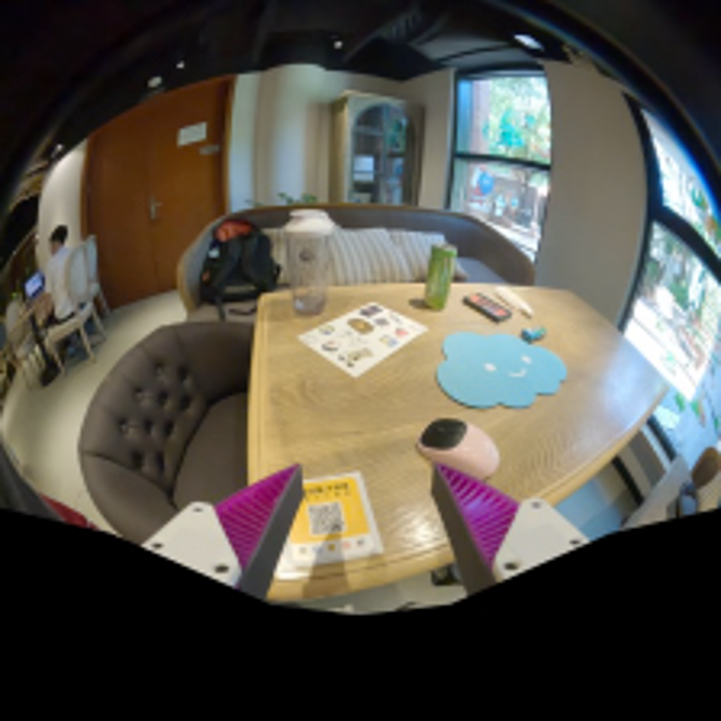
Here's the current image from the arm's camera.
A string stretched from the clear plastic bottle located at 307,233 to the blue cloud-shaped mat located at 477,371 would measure 39.4 cm.
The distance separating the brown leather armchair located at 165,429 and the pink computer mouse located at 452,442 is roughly 64.3 cm.
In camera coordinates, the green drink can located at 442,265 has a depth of 57.6 cm.
